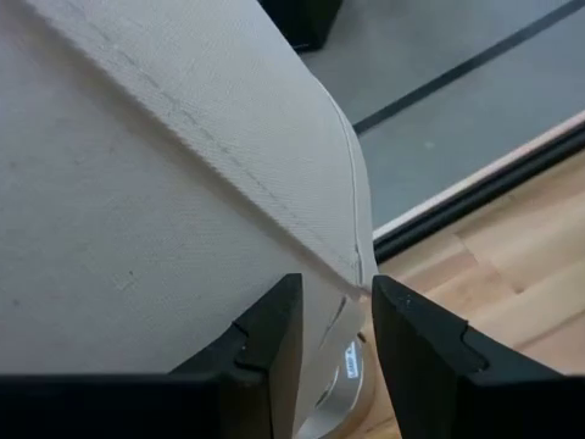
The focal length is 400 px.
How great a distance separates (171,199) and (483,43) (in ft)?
6.610

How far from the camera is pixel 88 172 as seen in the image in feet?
0.283

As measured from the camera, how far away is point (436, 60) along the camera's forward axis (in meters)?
1.801

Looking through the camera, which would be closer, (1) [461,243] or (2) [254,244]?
(2) [254,244]

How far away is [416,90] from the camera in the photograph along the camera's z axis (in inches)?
68.92

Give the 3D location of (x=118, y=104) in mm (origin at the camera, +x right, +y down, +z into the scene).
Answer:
(-38, -25, 88)

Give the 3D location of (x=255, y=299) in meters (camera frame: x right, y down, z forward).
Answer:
(-0.010, 0.022, 0.109)

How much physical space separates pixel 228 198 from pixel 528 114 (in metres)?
1.648

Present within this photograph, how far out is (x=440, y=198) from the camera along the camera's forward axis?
1.404 feet

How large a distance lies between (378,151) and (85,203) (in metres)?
1.639

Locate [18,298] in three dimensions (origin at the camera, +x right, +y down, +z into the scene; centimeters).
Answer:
(-5.7, 1.6, 8.2)

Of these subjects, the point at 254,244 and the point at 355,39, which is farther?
the point at 355,39

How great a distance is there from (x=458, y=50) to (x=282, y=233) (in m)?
1.982

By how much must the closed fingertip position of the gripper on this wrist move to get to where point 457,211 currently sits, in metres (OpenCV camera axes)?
(0.161, -0.028, 0.301)

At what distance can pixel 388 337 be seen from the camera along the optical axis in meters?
0.090

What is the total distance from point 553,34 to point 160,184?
2.007m

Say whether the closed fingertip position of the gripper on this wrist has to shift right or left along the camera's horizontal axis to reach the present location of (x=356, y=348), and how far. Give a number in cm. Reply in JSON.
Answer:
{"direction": "right", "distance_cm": 4.6}

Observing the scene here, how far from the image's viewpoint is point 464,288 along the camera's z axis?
0.376 metres

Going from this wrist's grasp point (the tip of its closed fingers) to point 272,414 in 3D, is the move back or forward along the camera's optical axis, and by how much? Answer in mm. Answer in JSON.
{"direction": "back", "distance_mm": 49}

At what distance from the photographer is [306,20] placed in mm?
2065

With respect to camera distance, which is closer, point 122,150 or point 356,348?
point 122,150

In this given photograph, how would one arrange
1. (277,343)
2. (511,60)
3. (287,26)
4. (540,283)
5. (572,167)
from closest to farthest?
(277,343) → (540,283) → (572,167) → (511,60) → (287,26)

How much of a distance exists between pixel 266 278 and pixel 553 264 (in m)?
0.348

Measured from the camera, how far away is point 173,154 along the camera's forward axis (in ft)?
0.312

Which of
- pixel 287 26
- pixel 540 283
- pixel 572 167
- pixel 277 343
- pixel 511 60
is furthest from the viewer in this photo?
pixel 287 26

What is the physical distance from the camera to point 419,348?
0.072m

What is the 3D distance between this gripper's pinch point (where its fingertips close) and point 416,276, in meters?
0.318
